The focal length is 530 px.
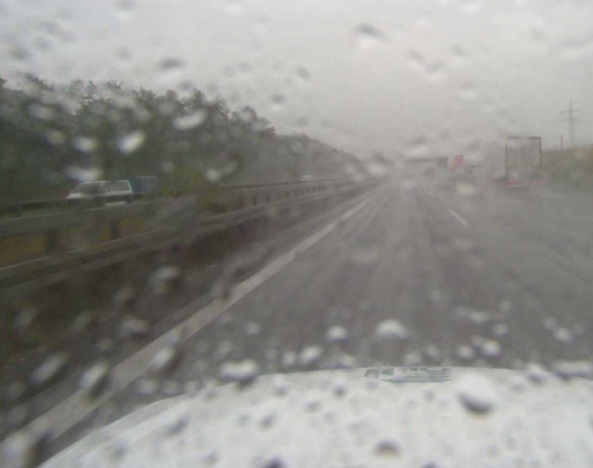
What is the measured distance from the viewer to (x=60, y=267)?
666 cm

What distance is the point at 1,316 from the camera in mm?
6251

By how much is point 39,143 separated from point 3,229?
4499 centimetres

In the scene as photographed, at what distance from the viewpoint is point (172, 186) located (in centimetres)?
1040

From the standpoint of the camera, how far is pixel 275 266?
9044 mm

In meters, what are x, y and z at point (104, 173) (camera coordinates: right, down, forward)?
(-17.27, -6.00, 53.81)

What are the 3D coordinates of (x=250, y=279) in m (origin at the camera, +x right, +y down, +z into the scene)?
(-0.57, 0.60, 8.09)

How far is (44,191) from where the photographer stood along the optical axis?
1830 inches

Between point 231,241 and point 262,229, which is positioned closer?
point 231,241

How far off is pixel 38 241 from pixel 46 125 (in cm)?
4458

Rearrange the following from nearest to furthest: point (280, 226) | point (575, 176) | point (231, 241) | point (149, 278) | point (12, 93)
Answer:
point (149, 278) < point (231, 241) < point (280, 226) < point (575, 176) < point (12, 93)

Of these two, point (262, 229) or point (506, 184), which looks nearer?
point (262, 229)

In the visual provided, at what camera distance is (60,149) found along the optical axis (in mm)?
48183

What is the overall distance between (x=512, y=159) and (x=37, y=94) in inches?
1672

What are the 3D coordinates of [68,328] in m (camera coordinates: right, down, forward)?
(-2.27, 0.91, 6.28)

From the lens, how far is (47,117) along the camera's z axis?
48.3 m

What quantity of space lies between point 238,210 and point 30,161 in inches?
1543

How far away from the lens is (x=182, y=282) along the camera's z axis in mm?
8370

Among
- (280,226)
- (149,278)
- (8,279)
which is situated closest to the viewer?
(8,279)

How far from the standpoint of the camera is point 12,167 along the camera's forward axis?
4263 centimetres

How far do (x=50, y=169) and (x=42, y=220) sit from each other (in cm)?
4519

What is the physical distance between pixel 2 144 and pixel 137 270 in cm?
3876

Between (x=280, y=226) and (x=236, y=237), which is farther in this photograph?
(x=280, y=226)
